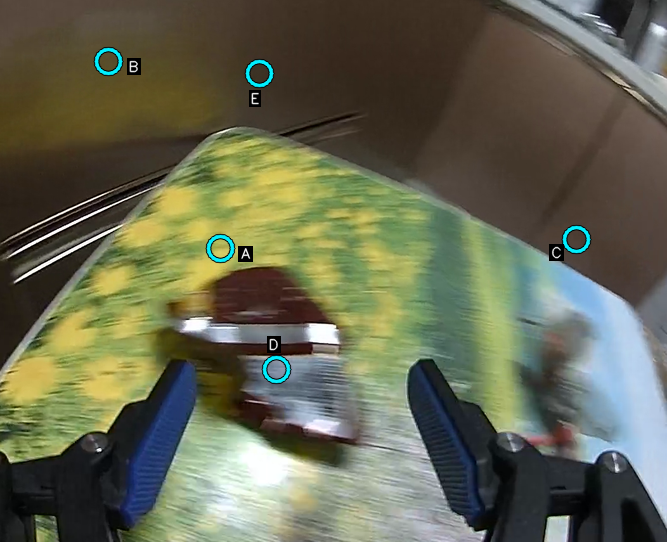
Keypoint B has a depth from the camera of 8.4 inches.
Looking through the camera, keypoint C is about 40.9 inches away.
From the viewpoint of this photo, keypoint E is 14.3 inches away.
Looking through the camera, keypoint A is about 10.4 inches away.
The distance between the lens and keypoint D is 7.5 inches.
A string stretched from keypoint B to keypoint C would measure 48.6 inches.
